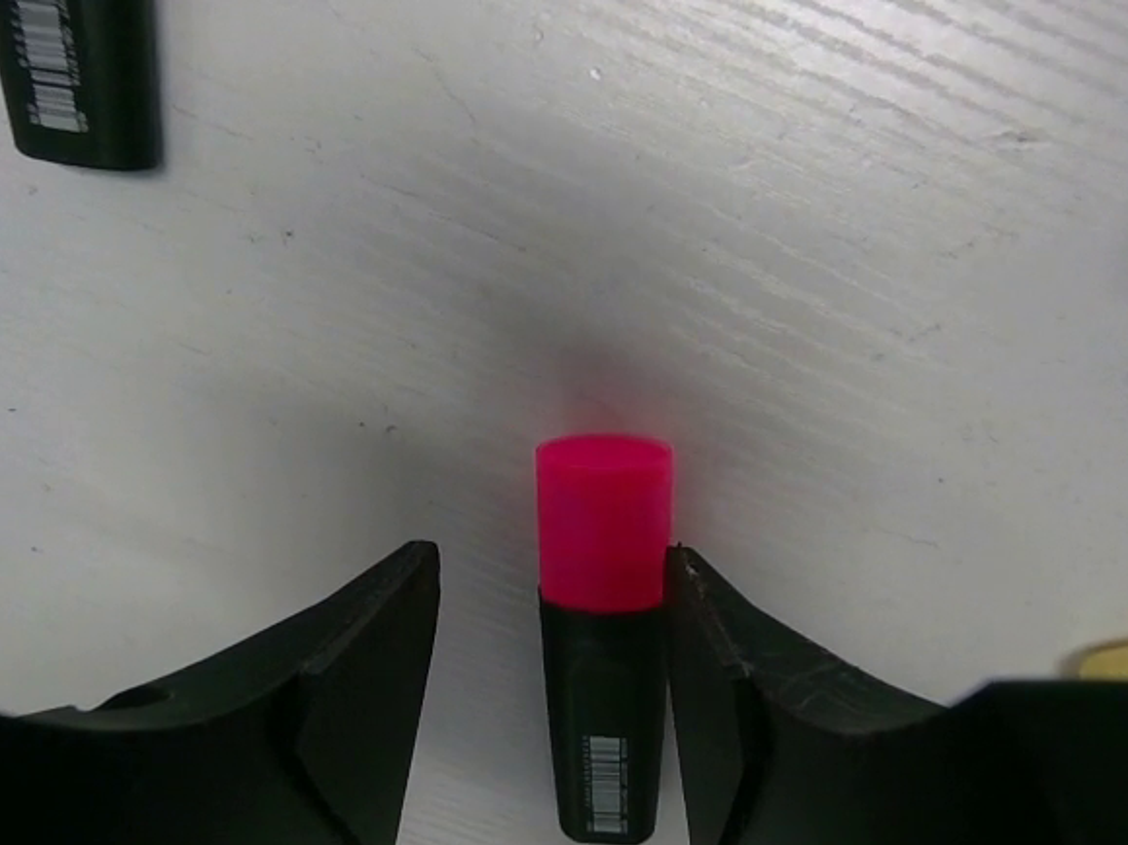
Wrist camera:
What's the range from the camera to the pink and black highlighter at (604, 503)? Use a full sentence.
The z-distance from the camera to the pink and black highlighter at (604, 503) is 14.1 centimetres.

